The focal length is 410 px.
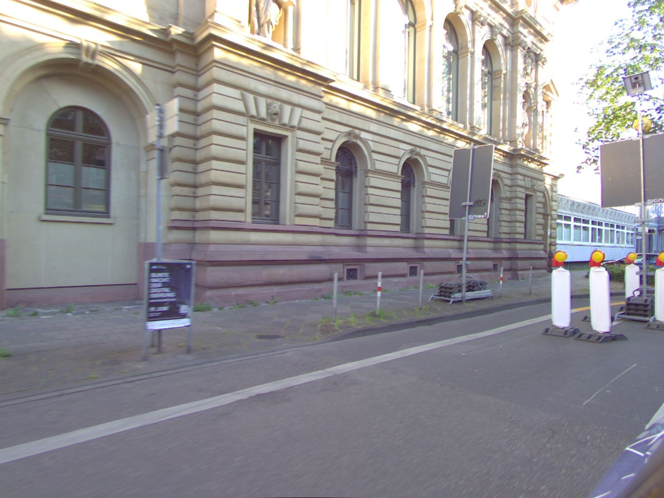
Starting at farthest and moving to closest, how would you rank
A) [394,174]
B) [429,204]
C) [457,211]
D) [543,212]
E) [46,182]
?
[543,212]
[429,204]
[394,174]
[457,211]
[46,182]

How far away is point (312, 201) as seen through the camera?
10799 mm

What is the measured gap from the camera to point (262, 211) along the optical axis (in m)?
12.4

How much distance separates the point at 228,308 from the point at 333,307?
2.33 meters

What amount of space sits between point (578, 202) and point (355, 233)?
22624 millimetres

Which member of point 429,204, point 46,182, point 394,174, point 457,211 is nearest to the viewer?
point 46,182

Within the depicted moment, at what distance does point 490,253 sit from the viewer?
18.1 metres

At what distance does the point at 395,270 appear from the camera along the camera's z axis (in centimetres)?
1350

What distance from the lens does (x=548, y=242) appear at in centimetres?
2510

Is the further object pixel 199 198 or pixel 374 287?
pixel 374 287

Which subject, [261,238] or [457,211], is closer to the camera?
[261,238]

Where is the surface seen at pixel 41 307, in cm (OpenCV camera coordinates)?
(-566, 109, 772)

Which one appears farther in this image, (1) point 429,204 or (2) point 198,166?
(1) point 429,204

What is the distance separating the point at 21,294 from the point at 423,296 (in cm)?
952

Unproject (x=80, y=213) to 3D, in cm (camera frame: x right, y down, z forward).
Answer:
(-539, -72, 852)

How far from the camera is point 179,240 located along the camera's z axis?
9094 millimetres

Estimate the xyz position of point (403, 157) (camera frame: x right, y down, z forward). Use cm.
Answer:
(239, -297, 1401)

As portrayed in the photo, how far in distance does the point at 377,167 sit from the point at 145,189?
696 centimetres

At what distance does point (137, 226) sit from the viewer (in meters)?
9.29

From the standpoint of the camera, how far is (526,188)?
66.0 feet

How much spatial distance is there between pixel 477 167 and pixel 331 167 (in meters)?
4.13

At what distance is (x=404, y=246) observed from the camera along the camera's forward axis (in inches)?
576

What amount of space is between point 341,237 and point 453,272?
5.77 meters
